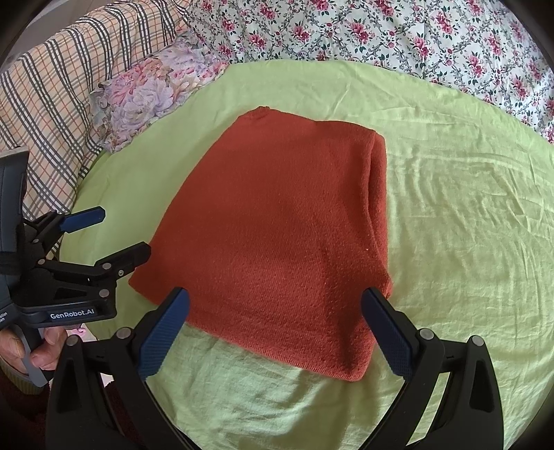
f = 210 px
The surface at (414,97) is at a depth of 30.1 centimetres.
The distance from the camera to the surface at (329,383) is 13.8 centimetres.
The camera is separated from the surface at (274,74) by 42.8 centimetres.
